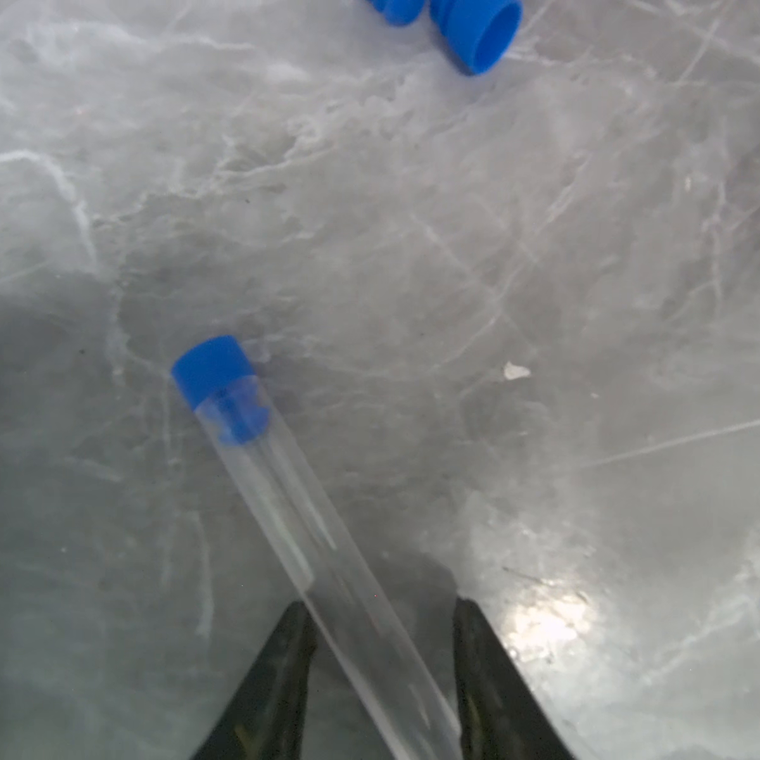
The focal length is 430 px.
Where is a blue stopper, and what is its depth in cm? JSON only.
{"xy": [479, 25], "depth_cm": 9.5}
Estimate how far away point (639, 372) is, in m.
0.10
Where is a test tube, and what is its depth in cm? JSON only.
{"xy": [301, 524], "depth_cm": 9.8}
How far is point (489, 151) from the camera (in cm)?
10.5
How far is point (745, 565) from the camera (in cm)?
9.8
